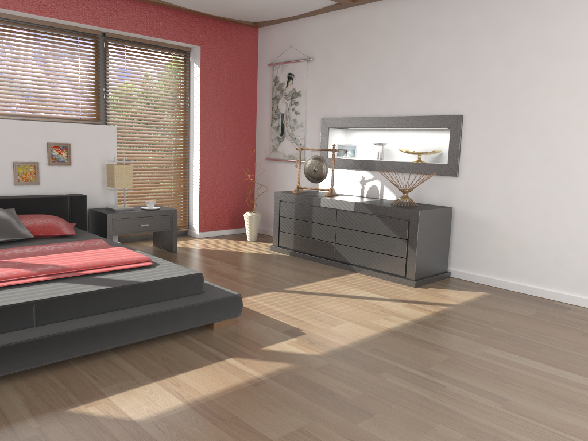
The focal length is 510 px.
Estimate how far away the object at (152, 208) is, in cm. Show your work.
Endpoints: (140, 208), (160, 208)
Actual size ≈ 18.4 cm
Apparent size = 160 - 140 = 20 px
Depth = focal length × actual size / apparent size = 510 × 18.4 / 20 = 469.2 cm
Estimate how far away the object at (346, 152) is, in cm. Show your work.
Endpoints: (337, 152), (355, 152)
Actual size ≈ 19.2 cm
Apparent size = 355 - 337 = 18 px
Depth = focal length × actual size / apparent size = 510 × 19.2 / 18 = 544.0 cm
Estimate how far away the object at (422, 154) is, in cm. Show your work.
Endpoints: (399, 150), (441, 151)
Actual size ≈ 38.9 cm
Apparent size = √((441 - 399)² + (151 - 150)²) = 42 px
Depth = focal length × actual size / apparent size = 510 × 38.9 / 42 = 472.4 cm
